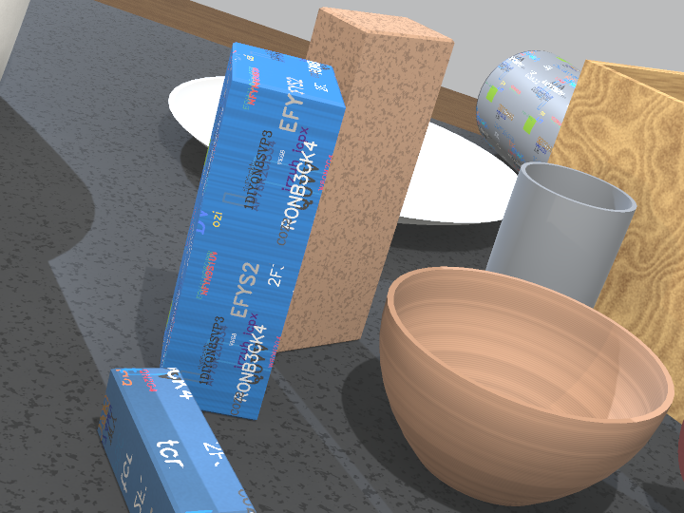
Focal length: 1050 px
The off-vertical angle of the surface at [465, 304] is 12 deg.
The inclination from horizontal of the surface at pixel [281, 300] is 90 deg.
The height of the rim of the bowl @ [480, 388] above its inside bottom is 4 cm.
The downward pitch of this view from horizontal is 22 deg.
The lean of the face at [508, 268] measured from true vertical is 1 deg.
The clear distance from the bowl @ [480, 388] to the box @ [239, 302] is 3 cm.
